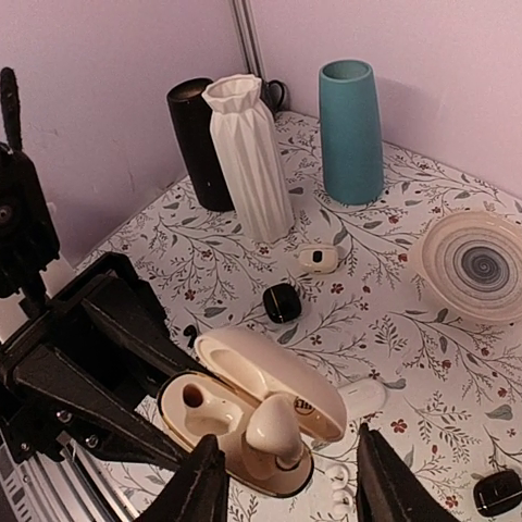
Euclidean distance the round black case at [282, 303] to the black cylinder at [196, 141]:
10 inches
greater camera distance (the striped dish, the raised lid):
the striped dish
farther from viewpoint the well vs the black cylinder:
the black cylinder
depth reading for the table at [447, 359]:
16 inches
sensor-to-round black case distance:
18 inches
